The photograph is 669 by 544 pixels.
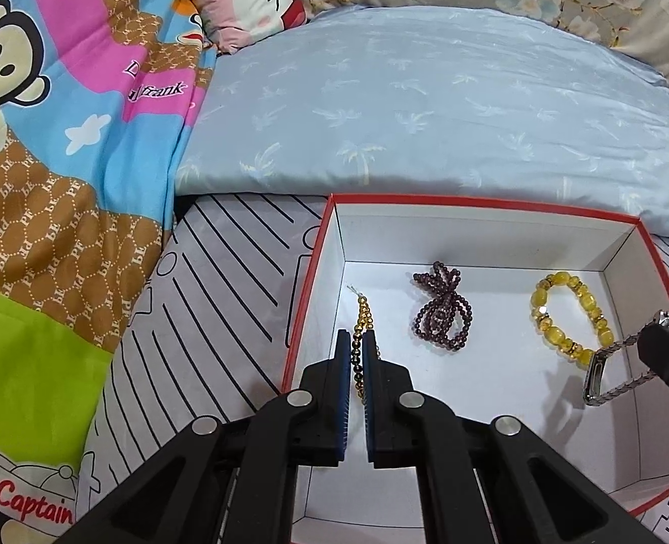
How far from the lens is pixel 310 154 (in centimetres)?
25.4

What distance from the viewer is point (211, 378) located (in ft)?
0.611

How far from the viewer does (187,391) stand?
0.182m

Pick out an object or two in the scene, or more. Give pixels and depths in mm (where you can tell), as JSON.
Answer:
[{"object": "striped mat", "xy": [215, 293], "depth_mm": 225}, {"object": "gold bead chain", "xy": [362, 319]}]

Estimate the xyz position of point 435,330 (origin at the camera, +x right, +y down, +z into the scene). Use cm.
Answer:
(6.2, 3.7, 18.3)

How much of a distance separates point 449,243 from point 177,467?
19.0 cm

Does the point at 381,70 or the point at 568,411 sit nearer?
the point at 568,411

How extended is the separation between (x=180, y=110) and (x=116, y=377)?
0.989ft

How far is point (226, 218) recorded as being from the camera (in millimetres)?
271

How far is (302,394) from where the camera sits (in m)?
0.082

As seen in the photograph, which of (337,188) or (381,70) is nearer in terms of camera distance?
(337,188)

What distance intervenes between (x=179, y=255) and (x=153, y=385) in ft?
0.387

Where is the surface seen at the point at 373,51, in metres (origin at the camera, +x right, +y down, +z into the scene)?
(0.059, -0.361, 0.414)

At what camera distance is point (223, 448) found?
0.219 ft

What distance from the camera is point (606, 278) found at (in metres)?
0.181

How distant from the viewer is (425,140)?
0.814 ft

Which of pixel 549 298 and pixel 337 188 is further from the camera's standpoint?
pixel 337 188
